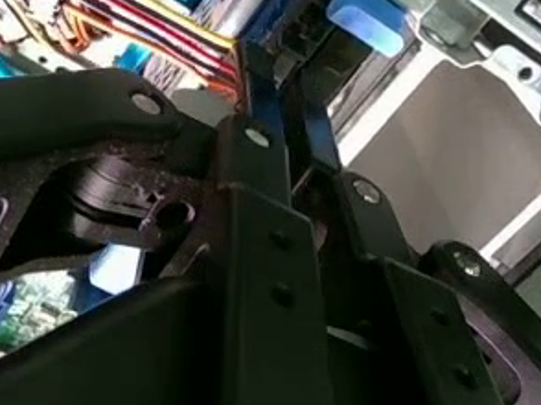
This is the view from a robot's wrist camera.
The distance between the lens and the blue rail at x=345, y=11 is fourteen centimetres.
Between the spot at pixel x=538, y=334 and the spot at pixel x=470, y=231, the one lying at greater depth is the spot at pixel x=470, y=231.
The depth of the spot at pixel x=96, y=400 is seven centimetres.
